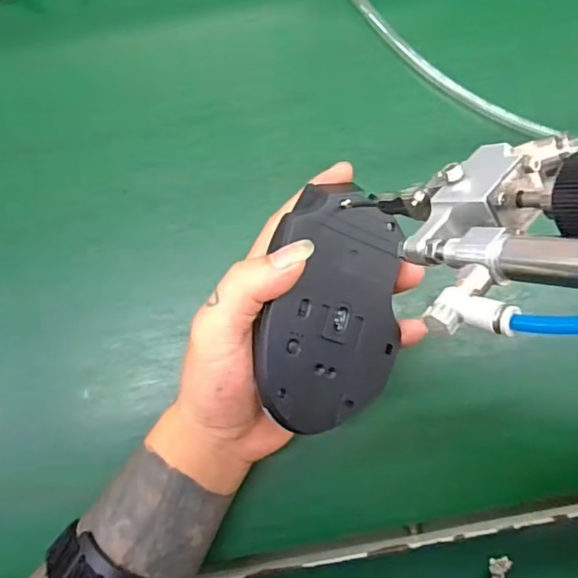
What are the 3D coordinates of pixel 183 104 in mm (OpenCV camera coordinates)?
(-74, -128, 361)

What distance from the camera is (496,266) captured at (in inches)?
6.14

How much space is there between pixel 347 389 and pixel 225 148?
190mm

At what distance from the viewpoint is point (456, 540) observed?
0.322 m

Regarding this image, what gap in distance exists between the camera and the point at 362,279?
0.261m

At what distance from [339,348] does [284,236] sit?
0.197 feet

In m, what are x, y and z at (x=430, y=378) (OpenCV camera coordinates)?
(0.089, 0.057, 0.359)

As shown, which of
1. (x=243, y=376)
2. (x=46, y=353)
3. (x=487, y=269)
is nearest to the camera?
(x=487, y=269)

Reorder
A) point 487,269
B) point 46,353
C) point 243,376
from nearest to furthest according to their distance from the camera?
point 487,269
point 243,376
point 46,353

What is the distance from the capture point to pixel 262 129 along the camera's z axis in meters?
0.366

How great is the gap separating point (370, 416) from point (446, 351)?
0.211ft

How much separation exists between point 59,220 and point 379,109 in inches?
9.05

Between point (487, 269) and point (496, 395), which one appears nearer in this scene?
point (487, 269)

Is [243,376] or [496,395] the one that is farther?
[496,395]

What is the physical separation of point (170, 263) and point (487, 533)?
0.250 m

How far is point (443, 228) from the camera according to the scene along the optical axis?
0.607 feet

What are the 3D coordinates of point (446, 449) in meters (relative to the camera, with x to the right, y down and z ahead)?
(0.098, 0.101, 0.360)

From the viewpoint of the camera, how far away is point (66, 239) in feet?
1.148

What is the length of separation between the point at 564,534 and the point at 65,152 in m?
0.385

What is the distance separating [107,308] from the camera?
1.171 ft

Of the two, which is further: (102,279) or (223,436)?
(102,279)

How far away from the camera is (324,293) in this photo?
0.251m

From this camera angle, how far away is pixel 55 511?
0.354 meters
